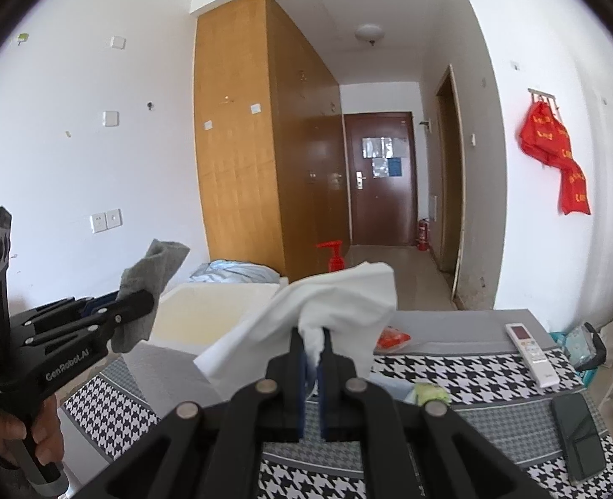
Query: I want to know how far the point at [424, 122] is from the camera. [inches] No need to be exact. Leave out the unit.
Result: 114
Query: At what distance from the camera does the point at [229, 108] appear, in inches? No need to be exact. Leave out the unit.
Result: 56
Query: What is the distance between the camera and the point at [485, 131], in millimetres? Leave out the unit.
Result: 1156
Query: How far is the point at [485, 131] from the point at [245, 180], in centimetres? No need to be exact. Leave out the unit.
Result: 151
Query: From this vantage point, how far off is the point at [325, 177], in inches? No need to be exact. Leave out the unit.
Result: 101
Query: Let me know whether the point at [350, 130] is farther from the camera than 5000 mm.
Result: no
